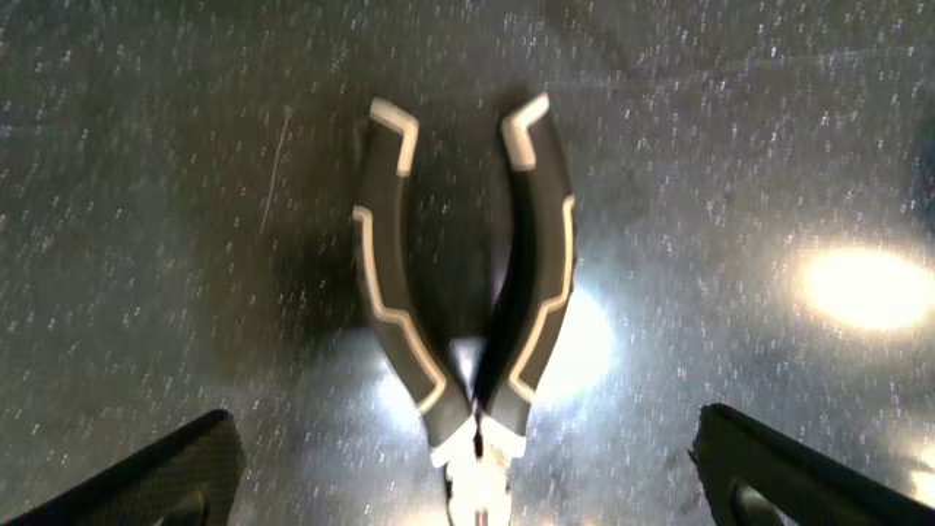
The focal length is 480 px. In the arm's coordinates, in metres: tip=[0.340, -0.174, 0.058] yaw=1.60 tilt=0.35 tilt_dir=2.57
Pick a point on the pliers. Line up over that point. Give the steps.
Pliers: pixel (488, 417)
Going straight down, the gripper lands at: (442, 379)
Gap right in the picture ≈ 0.013 m
Gap up in the picture ≈ -0.012 m
Picture right, in the arm's axes = (cos(yaw), sin(yaw)) = (cos(1.60), sin(1.60)) = (-0.029, 1.000)
Picture up, in the arm's axes = (-sin(yaw), cos(yaw)) = (-1.000, -0.029)
Move = gap right × picture right + gap up × picture up = 0.013 × (-0.029, 1.000) + (-0.012) × (-1.000, -0.029) = (0.012, 0.013) m
Goal = tip + move = (0.340, -0.174) + (0.012, 0.013) = (0.352, -0.161) m
Length of the move = √(0.012² + 0.013²) = 0.018 m
Lined up before moving (within 0.02 m)? 0.018 < 0.02, so yes
